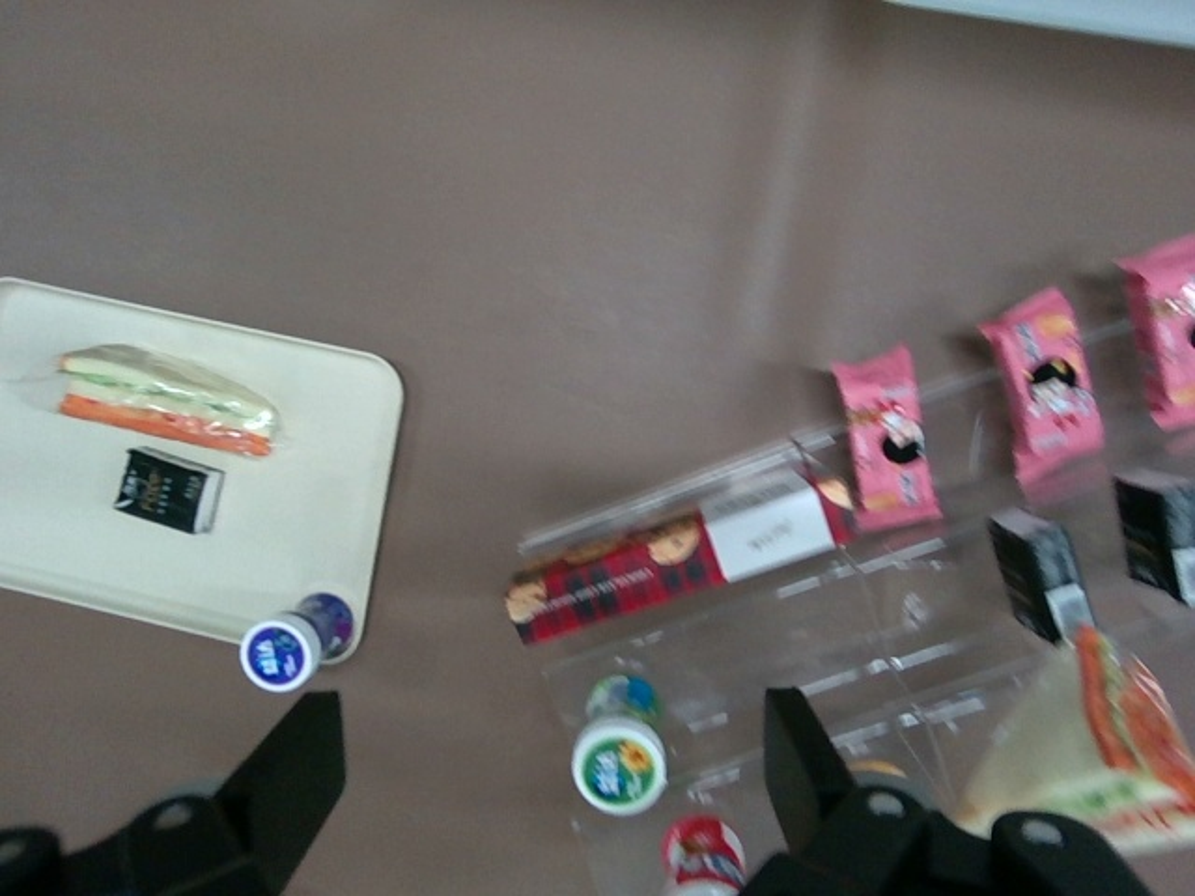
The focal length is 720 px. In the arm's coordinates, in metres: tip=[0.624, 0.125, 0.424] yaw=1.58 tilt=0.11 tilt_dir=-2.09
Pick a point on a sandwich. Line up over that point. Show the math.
Sandwich: pixel (1100, 738)
Spot straight below the gripper: (647, 474)
Error right in the image ≈ 0.225 m
Error up in the image ≈ -0.105 m
Image right, in the arm's axes = (cos(yaw), sin(yaw)) = (cos(1.58), sin(1.58)) = (-0.009, 1.000)
Image up, in the arm's axes = (-sin(yaw), cos(yaw)) = (-1.000, -0.009)
Move = error right · image right + error up · image up = 0.225 · (-0.009, 1.000) + (-0.105) · (-1.000, -0.009) = (0.103, 0.226) m
New position = tip + move = (0.624, 0.125) + (0.103, 0.226) = (0.727, 0.351) m
Distance to move = √(0.103² + 0.226²) = 0.248 m
Lined up before moving (within 0.02 m)? 0.248 ≥ 0.02, so no
